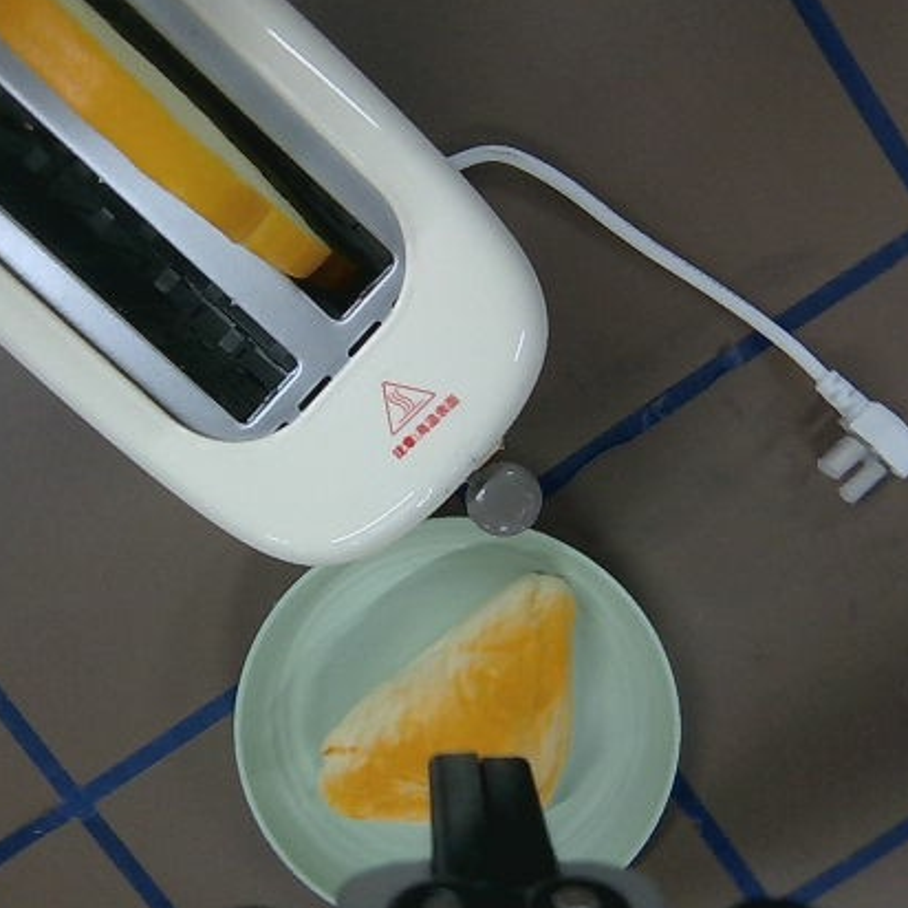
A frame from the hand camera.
**Question:** Measure the gap from the fingertips to the pale green plate at (351, 620). Report lengths in meters. Roughly is fine. Digits only.
**Answer:** 0.31

